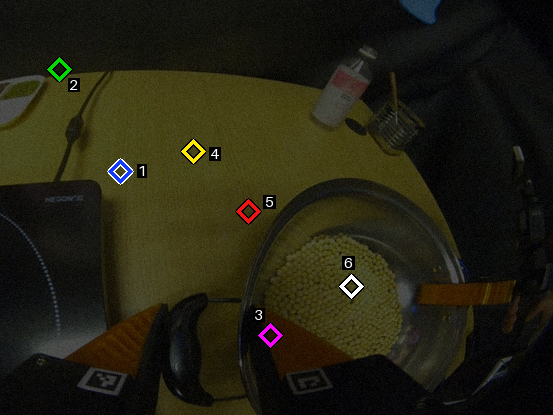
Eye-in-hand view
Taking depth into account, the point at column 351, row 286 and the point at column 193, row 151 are 24.2 cm apart.
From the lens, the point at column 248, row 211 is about 27.3 cm away.
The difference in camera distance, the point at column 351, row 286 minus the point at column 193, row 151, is -6.3 cm.
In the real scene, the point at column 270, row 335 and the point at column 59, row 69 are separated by 50.4 cm, point to point.
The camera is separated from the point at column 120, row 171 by 23.0 cm.
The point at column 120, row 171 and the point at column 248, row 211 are 14.8 cm apart.
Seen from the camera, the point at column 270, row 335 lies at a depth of 10.9 cm.
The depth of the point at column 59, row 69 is 24.7 cm.
